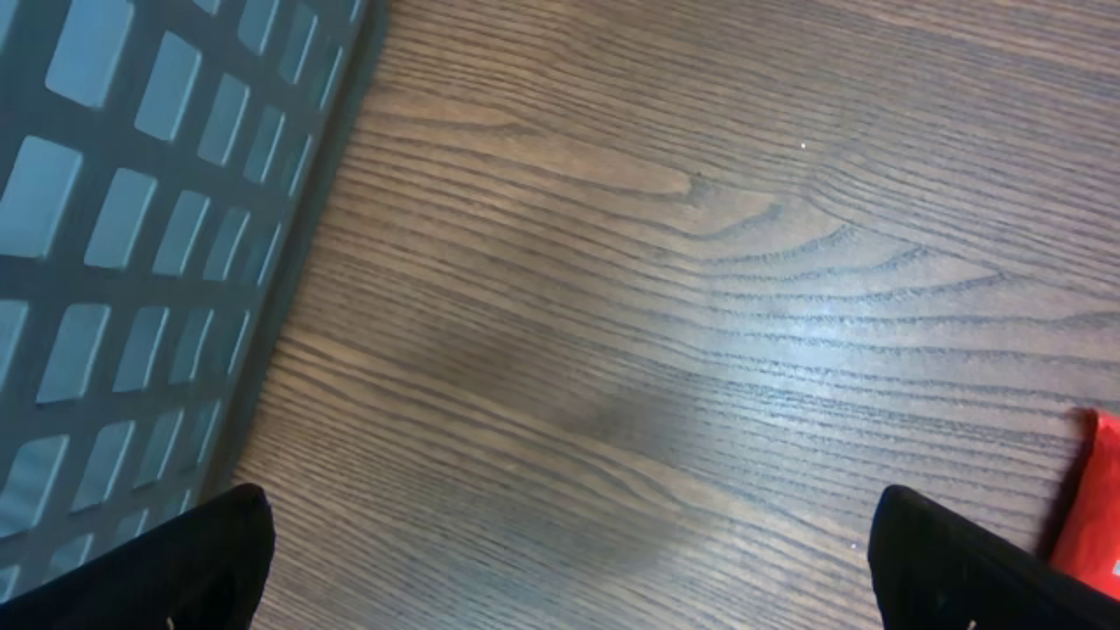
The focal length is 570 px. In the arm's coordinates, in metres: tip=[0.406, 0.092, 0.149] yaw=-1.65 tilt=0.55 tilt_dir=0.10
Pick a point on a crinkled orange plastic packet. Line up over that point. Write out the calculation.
Crinkled orange plastic packet: at (1087, 552)
Going straight down, the gripper lands at: (598, 422)
Error right in the image ~ 0.184 m
Error up in the image ~ -0.044 m
Image right, in the arm's axes = (cos(yaw), sin(yaw)) = (cos(-1.65), sin(-1.65)) = (-0.079, -0.997)
Image up, in the arm's axes = (-sin(yaw), cos(yaw)) = (0.997, -0.079)
Move = error right * image right + error up * image up = 0.184 * (-0.079, -0.997) + (-0.044) * (0.997, -0.079) = (-0.058, -0.180) m
New position = tip + move = (0.406, 0.092) + (-0.058, -0.180) = (0.348, -0.088) m
Length of the move = sqrt((-0.058)**2 + (-0.180)**2) = 0.189 m
Lined up before moving (within 0.02 m)? 0.189 >= 0.02, so no
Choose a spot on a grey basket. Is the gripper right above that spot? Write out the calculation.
Grey basket: at (181, 98)
Going straight down, the gripper lands at: (598, 422)
Error right in the image ~ -0.107 m
Error up in the image ~ 0.096 m
Image right, in the arm's axes = (cos(yaw), sin(yaw)) = (cos(-1.65), sin(-1.65)) = (-0.079, -0.997)
Image up, in the arm's axes = (-sin(yaw), cos(yaw)) = (0.997, -0.079)
Move = error right * image right + error up * image up = -0.107 * (-0.079, -0.997) + 0.096 * (0.997, -0.079) = (0.104, 0.099) m
New position = tip + move = (0.406, 0.092) + (0.104, 0.099) = (0.510, 0.191) m
Length of the move = sqrt(0.104**2 + 0.099**2) = 0.144 m
Lined up (within 0.02 m)? 0.144 >= 0.02, so no
